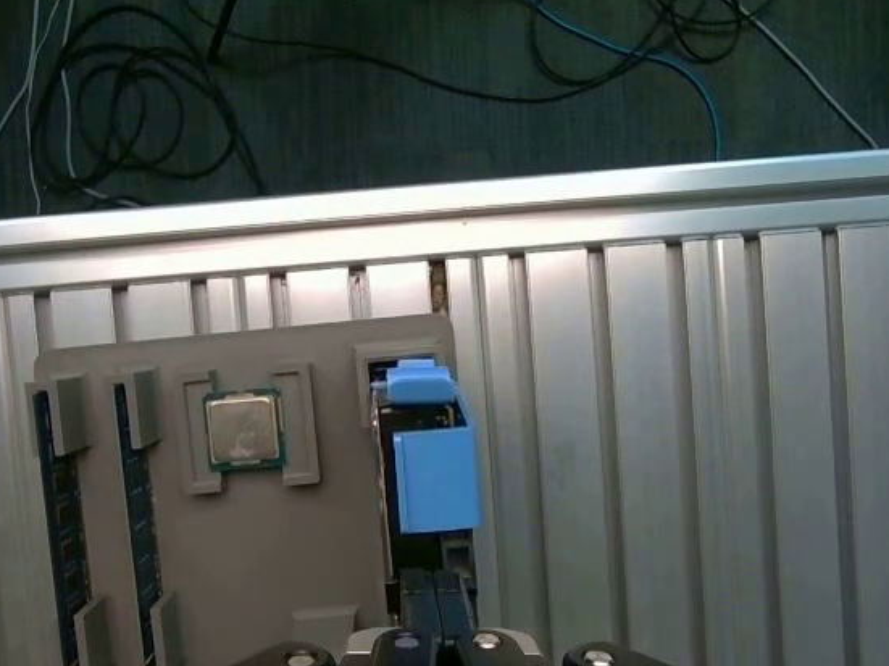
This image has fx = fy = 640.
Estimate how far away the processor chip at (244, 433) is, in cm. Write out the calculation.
Actual size ≈ 3.6 cm
Endpoints: (241, 393), (248, 468)
Apparent size = √((248 − 241)² + (468 − 393)²) = 75 px
Distance from the camera = focal length × actual size / apparent size = 640 × 3.6 / 75 = 30.7 cm
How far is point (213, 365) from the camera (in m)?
0.310
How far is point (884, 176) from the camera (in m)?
0.317
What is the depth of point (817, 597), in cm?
32.6
